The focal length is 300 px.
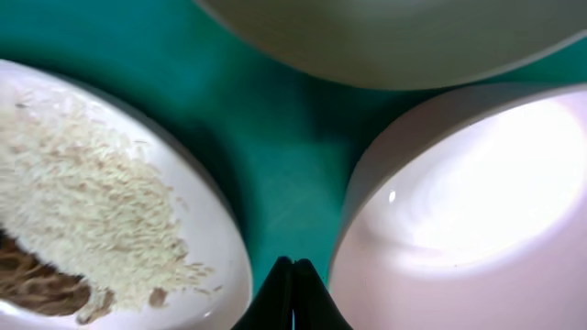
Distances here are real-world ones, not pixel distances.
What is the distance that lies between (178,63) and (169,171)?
45mm

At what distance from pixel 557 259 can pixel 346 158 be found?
0.379 feet

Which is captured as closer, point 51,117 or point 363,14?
point 363,14

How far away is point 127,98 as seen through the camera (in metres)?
0.12

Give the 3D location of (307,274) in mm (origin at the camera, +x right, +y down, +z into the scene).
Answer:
(4, 29, 79)

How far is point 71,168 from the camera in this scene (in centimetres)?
12.6

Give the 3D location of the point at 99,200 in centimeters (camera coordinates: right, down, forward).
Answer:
(-8.7, 1.5, 13.1)

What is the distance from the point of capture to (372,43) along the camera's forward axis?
99 mm

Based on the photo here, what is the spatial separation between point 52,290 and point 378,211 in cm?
15.8

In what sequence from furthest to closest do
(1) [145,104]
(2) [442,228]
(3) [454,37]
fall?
(2) [442,228]
(1) [145,104]
(3) [454,37]

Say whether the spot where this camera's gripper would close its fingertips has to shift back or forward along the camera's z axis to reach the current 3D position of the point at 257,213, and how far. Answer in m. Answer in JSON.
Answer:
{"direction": "forward", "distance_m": 0.044}

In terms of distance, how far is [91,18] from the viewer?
0.336 feet

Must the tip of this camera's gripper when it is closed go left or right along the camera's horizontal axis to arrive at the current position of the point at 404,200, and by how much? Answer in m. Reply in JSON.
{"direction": "right", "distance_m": 0.050}

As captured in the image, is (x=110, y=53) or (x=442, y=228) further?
(x=442, y=228)

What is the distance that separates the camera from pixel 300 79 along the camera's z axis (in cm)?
10.9

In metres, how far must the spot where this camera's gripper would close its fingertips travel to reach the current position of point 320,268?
0.06

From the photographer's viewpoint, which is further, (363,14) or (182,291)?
(182,291)

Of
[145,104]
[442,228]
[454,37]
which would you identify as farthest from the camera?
[442,228]

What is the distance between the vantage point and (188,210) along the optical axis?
136mm

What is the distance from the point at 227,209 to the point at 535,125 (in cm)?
12.8

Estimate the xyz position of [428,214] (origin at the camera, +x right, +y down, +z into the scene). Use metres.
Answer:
(0.062, 0.022, 0.137)

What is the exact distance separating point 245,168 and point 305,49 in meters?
0.06

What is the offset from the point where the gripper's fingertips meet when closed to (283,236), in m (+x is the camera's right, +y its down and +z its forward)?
(-0.004, 0.001, 0.050)

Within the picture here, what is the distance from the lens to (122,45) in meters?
0.11

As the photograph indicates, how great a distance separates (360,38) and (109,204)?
125 mm

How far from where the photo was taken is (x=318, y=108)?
0.11 m

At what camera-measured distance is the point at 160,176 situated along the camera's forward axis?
0.418ft
